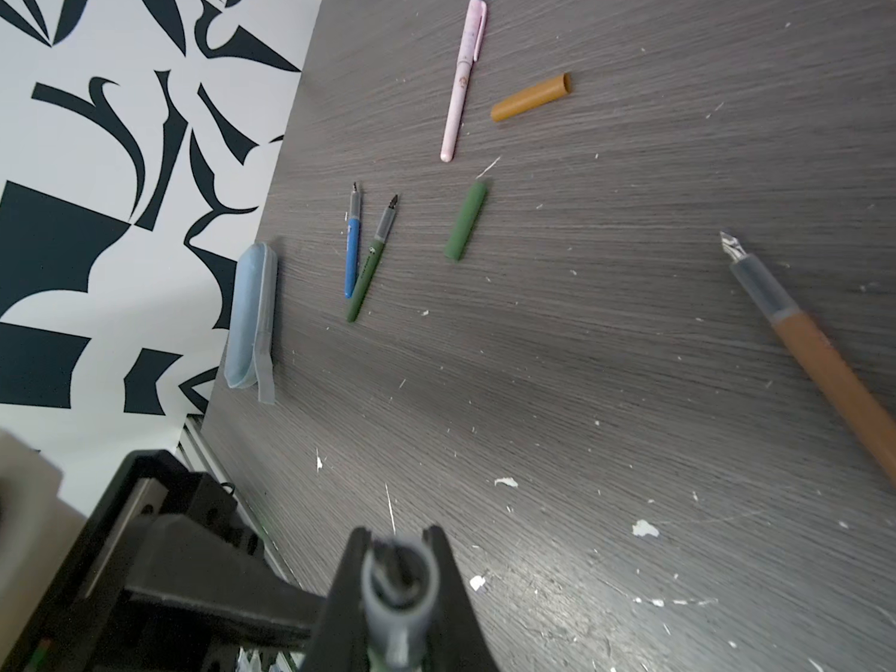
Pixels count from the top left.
Tell me whether the jaws would still fall short of the blue pen @ (355,196) once pushed 20 cm along their axis.
Options: No | Yes
Yes
Is my hand nearer to the green pen @ (391,211) or to the pink pen @ (475,19)?
Options: the green pen | the pink pen
the green pen
Gripper-to-blue pen @ (355,196) alignment offset, please.
Options: left by 4 cm, up by 0 cm | right by 4 cm, up by 0 cm
left by 4 cm, up by 0 cm
